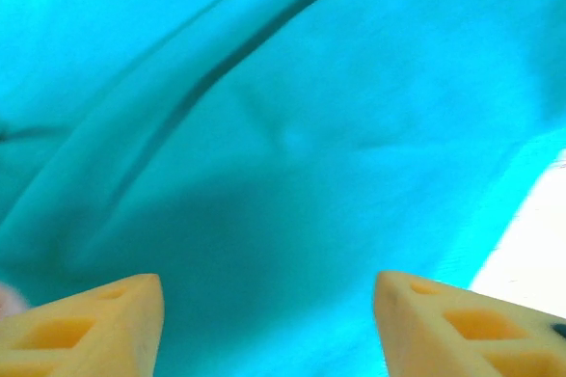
In the tool frame, what is the left/right and up/down move toward the teal cloth seen at [264, 113]? Measure in mm. Use signs: + is right and down.
(0, -12)
